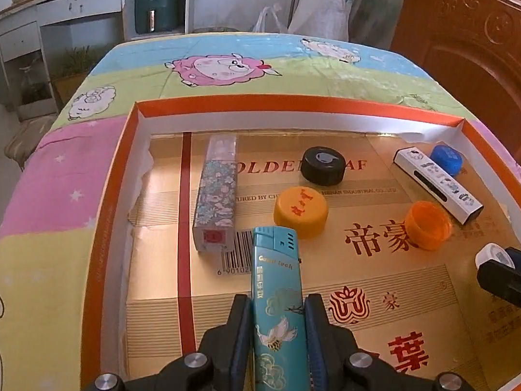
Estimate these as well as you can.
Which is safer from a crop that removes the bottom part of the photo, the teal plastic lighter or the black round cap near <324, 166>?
the black round cap
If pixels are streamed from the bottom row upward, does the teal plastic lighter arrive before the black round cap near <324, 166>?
yes
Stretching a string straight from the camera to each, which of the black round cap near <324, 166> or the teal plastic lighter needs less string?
the teal plastic lighter
